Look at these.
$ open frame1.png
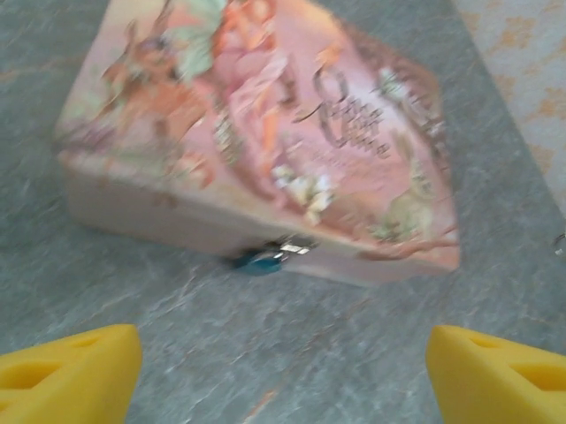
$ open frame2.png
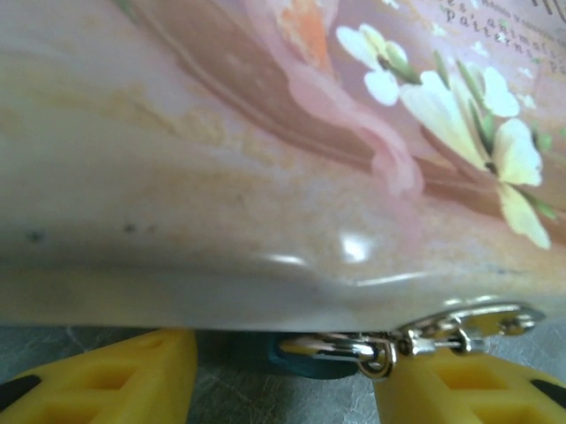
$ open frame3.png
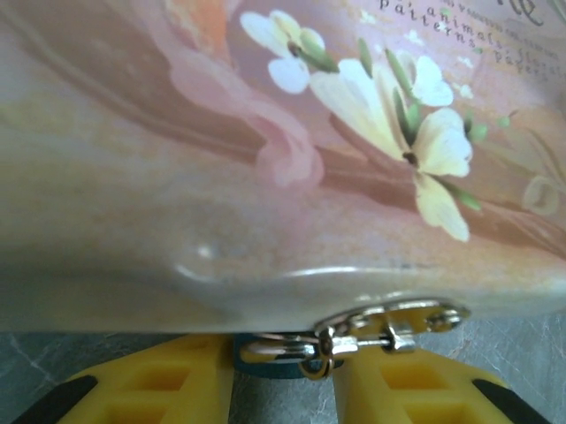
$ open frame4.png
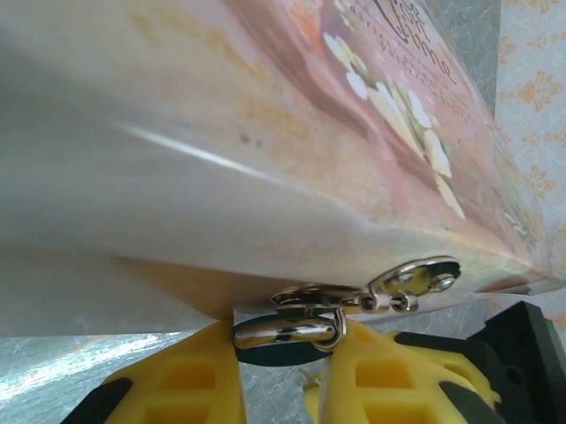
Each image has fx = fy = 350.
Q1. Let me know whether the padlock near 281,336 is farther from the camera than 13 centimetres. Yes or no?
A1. no

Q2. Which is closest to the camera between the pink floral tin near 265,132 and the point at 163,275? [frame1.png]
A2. the pink floral tin near 265,132

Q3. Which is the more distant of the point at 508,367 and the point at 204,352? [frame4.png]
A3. the point at 508,367

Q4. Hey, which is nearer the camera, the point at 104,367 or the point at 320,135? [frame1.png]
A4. the point at 104,367

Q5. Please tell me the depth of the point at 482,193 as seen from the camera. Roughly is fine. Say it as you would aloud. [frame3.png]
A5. five centimetres

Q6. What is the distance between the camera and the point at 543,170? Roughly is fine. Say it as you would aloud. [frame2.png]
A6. five centimetres

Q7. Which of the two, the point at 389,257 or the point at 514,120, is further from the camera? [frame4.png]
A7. the point at 514,120

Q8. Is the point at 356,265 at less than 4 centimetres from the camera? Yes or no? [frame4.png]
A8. no

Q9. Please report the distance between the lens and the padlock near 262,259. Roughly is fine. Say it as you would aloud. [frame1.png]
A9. twenty-one centimetres

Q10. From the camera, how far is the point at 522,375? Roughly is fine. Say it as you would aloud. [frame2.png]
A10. six centimetres

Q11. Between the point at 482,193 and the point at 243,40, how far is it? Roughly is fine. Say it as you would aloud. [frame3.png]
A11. four centimetres

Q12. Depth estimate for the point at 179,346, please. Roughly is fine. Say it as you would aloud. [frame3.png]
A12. eight centimetres

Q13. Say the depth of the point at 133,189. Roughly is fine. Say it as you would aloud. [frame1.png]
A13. fifteen centimetres

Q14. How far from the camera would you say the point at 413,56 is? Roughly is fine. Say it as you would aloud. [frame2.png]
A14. five centimetres

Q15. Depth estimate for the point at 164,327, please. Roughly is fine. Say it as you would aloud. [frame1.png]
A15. twenty-one centimetres

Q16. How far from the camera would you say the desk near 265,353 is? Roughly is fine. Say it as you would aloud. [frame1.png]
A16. twenty-four centimetres

